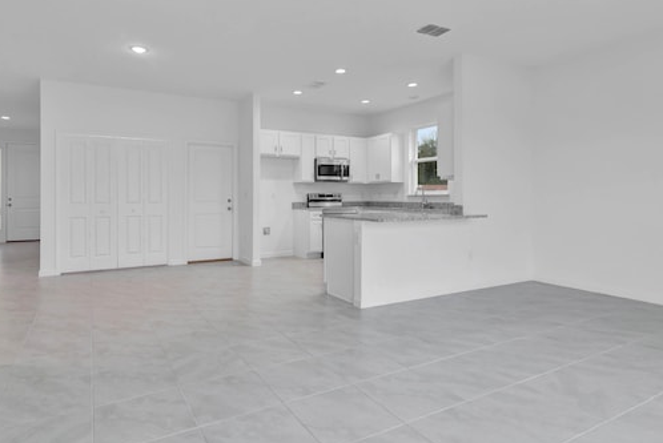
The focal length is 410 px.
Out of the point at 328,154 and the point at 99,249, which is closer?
the point at 99,249

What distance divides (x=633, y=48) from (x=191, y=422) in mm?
5240

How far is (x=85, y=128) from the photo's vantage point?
558 cm

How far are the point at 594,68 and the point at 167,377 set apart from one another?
17.1 feet

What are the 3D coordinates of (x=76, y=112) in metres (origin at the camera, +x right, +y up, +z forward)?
(-3.58, 1.53, 5.51)

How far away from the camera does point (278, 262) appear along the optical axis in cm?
670

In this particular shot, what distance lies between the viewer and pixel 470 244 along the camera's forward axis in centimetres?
481

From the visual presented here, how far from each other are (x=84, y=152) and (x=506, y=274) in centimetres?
587

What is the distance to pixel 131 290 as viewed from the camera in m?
4.56

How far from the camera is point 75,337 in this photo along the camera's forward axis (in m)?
2.98

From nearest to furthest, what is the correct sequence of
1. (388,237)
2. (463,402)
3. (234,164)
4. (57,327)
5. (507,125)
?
1. (463,402)
2. (57,327)
3. (388,237)
4. (507,125)
5. (234,164)

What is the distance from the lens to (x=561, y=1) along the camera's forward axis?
11.6ft

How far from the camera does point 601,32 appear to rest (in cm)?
420

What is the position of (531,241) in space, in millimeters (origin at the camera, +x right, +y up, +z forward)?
(2512, -246, 5429)

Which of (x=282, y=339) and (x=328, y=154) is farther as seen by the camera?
(x=328, y=154)

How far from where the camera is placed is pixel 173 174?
248 inches

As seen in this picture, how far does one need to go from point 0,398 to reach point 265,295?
8.38 feet

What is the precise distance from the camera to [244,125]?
6.63 meters

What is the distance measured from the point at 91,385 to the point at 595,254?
16.4 feet

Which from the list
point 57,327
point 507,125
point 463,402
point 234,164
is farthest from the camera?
point 234,164

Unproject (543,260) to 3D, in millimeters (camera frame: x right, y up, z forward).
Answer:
(2607, -471, 5332)

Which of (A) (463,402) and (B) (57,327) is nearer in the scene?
(A) (463,402)

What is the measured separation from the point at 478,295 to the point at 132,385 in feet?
11.5
